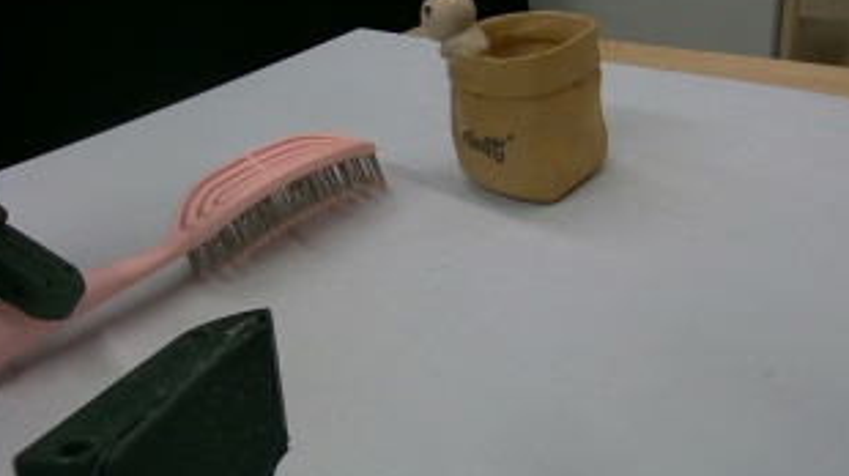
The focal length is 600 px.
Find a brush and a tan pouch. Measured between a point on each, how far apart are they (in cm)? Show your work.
Brush: at (310, 170), depth ≈ 31.0 cm
Tan pouch: at (527, 119), depth ≈ 28.1 cm
Offset across the image ≈ 11.4 cm
Depth offset = 31.0 - 28.1 = 2.9 cm
Straight-line distance = sqrt(offset across the image^2 + depth offset^2) = sqrt(11.4^2 + 2.9^2) = 11.8 cm
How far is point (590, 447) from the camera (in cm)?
19.0
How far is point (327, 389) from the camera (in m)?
0.23
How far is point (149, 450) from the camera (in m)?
0.07
